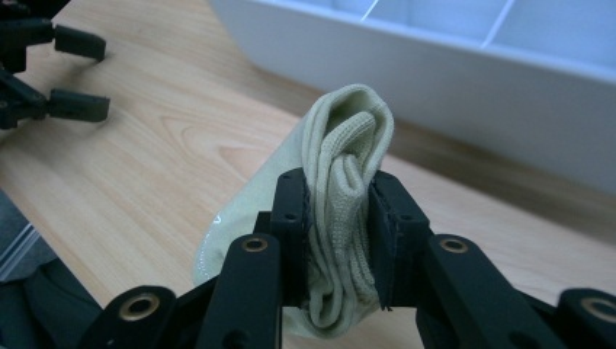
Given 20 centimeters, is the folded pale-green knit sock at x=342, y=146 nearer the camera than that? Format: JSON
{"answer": true}

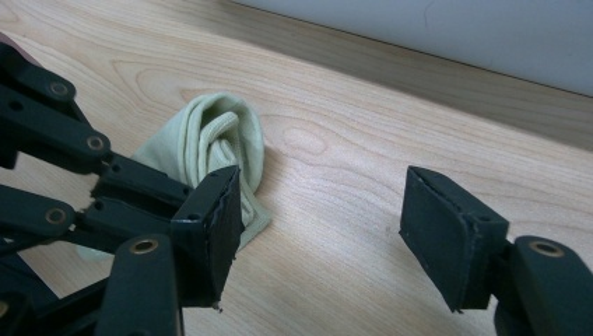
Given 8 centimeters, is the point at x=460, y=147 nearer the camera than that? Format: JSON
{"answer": false}

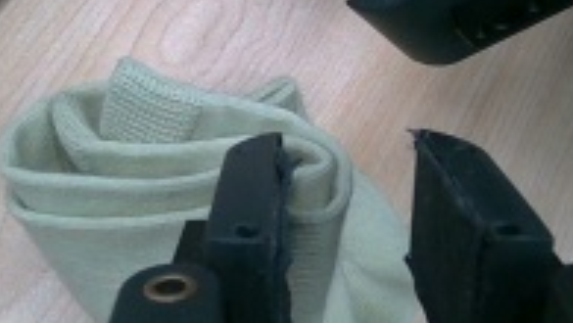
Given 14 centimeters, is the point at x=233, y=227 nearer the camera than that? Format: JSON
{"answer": true}

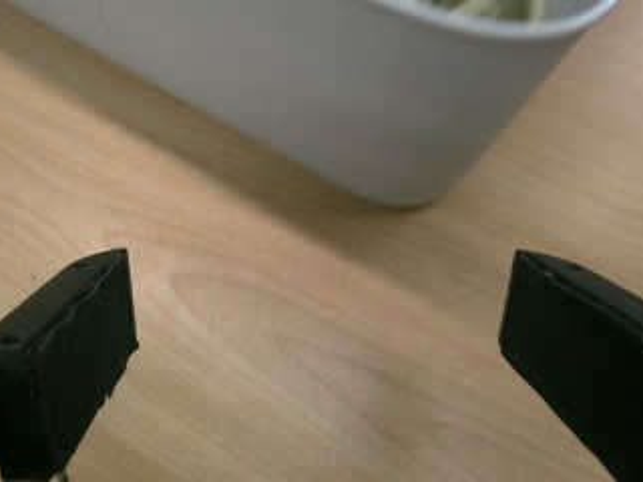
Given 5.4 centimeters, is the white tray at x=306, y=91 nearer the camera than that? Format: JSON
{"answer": false}

